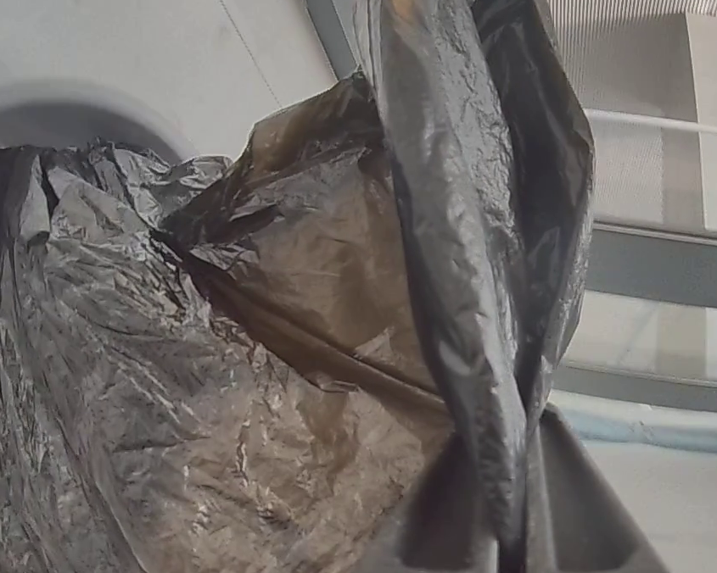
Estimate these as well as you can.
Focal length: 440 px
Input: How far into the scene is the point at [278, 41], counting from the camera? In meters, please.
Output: Around 0.580m.
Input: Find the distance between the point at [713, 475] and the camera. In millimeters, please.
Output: That's 2102mm.
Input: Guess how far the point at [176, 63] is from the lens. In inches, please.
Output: Somewhere near 18.1in.
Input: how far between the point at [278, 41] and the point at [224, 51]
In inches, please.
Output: approx 4.1in
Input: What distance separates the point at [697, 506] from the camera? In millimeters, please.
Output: I'd say 2094mm.
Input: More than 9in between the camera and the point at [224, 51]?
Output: yes
